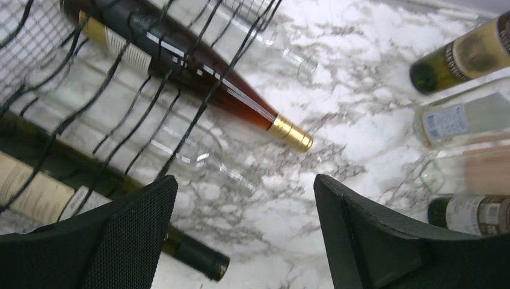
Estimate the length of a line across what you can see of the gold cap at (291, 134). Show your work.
Real size ≈ 6.0 cm
Endpoints: (273, 122), (310, 146)
Size in the image = √((310 − 273)² + (146 − 122)²) = 44 px
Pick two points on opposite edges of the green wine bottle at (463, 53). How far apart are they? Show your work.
Real size ≈ 6.9 cm
Endpoints: (456, 39), (476, 77)
Size in the image = √((476 − 456)² + (77 − 39)²) = 43 px
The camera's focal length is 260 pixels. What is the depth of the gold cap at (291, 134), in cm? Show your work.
Distance from the camera = focal length × real size / size in the image = 260 × 6.0 / 44 = 35.5 cm
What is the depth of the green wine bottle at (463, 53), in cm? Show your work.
Distance from the camera = focal length × real size / size in the image = 260 × 6.9 / 43 = 41.7 cm
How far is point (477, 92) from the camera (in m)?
0.388
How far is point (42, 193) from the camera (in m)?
0.220
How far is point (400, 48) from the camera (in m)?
0.501
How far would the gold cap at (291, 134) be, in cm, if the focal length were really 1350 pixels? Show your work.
Distance from the camera = focal length × real size / size in the image = 1350 × 6.0 / 44 = 184.1 cm
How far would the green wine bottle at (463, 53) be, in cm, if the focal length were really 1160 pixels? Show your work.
Distance from the camera = focal length × real size / size in the image = 1160 × 6.9 / 43 = 186.1 cm
